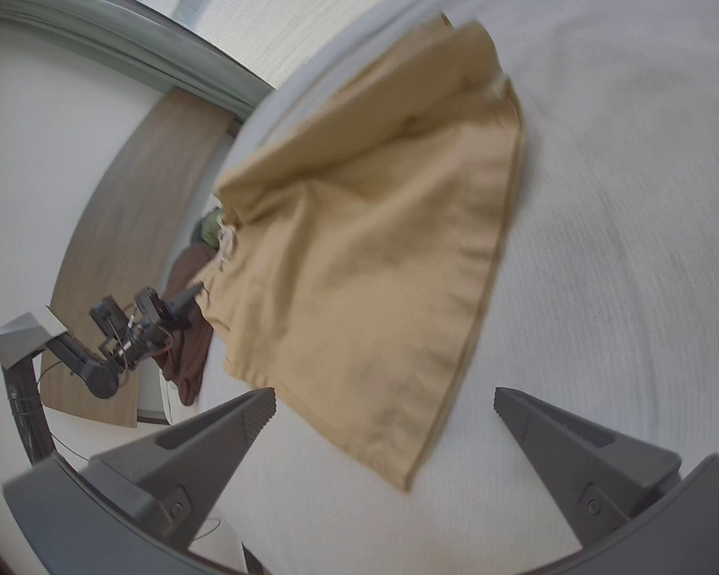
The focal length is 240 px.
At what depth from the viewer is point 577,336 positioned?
70 mm

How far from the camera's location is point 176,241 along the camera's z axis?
0.852 m

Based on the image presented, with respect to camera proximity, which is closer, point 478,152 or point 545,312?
point 545,312

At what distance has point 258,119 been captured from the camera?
836mm

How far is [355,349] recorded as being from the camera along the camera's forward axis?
149mm

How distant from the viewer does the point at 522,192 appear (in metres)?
0.096

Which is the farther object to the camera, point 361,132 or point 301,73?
point 301,73

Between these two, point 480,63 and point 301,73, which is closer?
point 480,63

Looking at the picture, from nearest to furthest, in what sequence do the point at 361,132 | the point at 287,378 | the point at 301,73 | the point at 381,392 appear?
the point at 381,392, the point at 361,132, the point at 287,378, the point at 301,73

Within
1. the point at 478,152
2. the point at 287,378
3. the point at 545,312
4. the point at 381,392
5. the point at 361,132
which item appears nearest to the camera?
the point at 545,312

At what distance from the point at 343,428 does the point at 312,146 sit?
8.02 inches

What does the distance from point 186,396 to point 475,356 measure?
46.9cm

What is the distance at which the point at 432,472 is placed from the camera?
9.6cm

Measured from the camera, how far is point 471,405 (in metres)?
0.094

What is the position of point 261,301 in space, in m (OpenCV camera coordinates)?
(-0.092, 0.014, 0.217)

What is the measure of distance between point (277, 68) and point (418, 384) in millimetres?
1462

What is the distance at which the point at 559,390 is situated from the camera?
7.0cm

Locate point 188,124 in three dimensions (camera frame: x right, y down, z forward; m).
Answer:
(-0.868, -0.777, 0.891)

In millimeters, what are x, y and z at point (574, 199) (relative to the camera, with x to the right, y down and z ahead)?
(96, -38, 77)

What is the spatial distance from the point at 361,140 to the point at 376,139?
0.43 inches

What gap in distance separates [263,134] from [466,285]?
713 millimetres

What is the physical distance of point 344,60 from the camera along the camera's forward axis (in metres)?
0.360

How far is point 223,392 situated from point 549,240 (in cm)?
37.2
